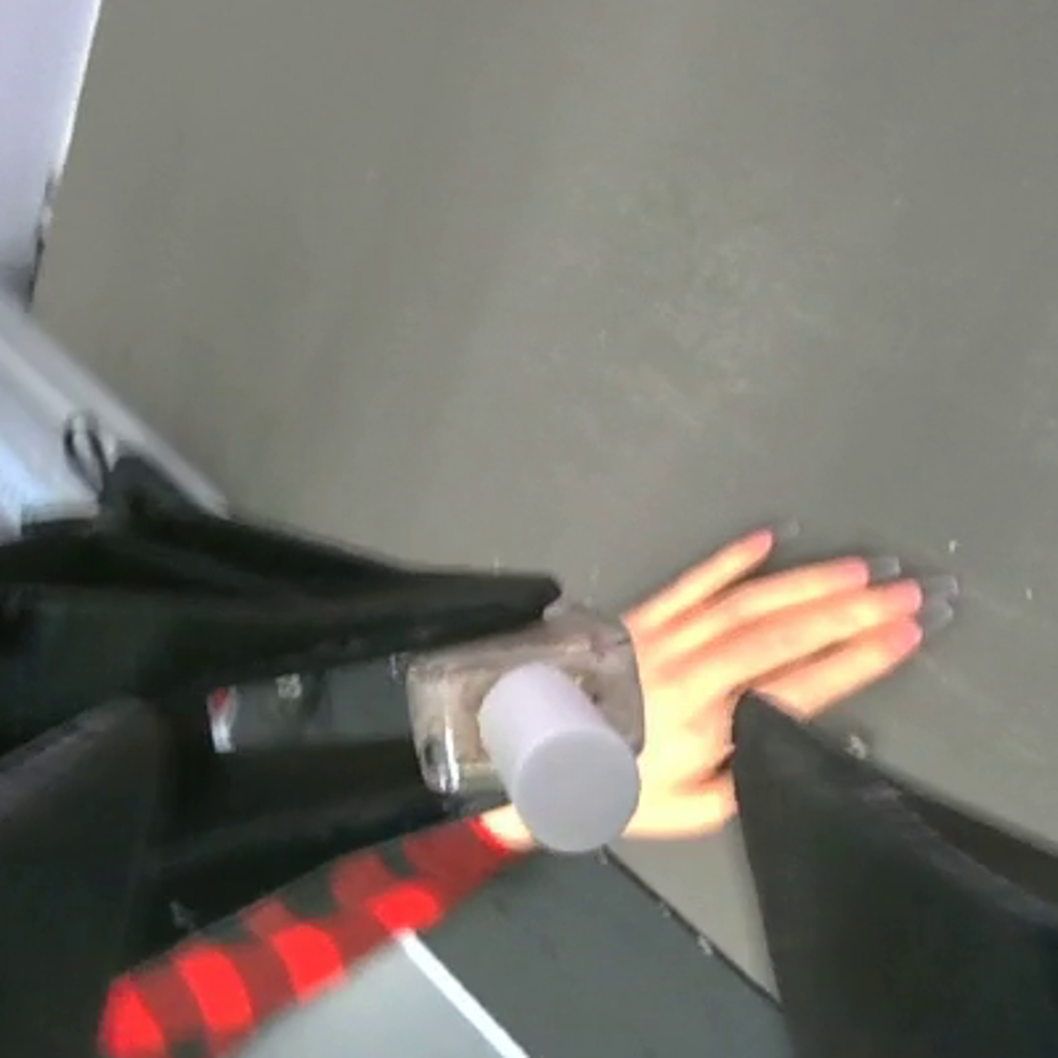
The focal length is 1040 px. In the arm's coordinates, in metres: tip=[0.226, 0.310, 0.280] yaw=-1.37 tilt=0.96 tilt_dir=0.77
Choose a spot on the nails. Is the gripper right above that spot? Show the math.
Nails: at (940, 587)
Going straight down, the gripper lands at: (460, 711)
Error right in the image ≈ 0.009 m
Error up in the image ≈ -0.006 m, after correcting for the viewing angle (in raw pixels, the point is above the landing spot)
Image right, in the arm's axes = (cos(yaw), sin(yaw)) = (cos(-1.37), sin(-1.37)) = (0.199, -0.980)
Image up, in the arm's axes = (-sin(yaw), cos(yaw)) = (0.980, 0.199)
Move = error right · image right + error up · image up = 0.009 · (0.199, -0.980) + (-0.006) · (0.980, 0.199) = (-0.004, -0.010) m
New position = tip + move = (0.226, 0.310) + (-0.004, -0.010) = (0.222, 0.300) m
Length of the move = √((-0.004)² + (-0.010)²) = 0.011 m
Lined up (within 0.02 m)? 0.011 < 0.02, so yes
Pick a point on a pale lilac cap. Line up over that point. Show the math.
Pale lilac cap: at (560, 757)
Going straight down, the gripper lands at: (460, 711)
Error right in the image ≈ 0.028 m
Error up in the image ≈ 0.001 m
Image right, in the arm's axes = (cos(yaw), sin(yaw)) = (cos(-1.37), sin(-1.37)) = (0.199, -0.980)
Image up, in the arm's axes = (-sin(yaw), cos(yaw)) = (0.980, 0.199)
Move = error right · image right + error up · image up = 0.028 · (0.199, -0.980) + 0.001 · (0.980, 0.199) = (0.007, -0.027) m
New position = tip + move = (0.226, 0.310) + (0.007, -0.027) = (0.233, 0.283) m
Length of the move = √(0.007² + (-0.027)²) = 0.028 m
Lined up to begin with (within 0.02 m)? 0.028 ≥ 0.02, so no
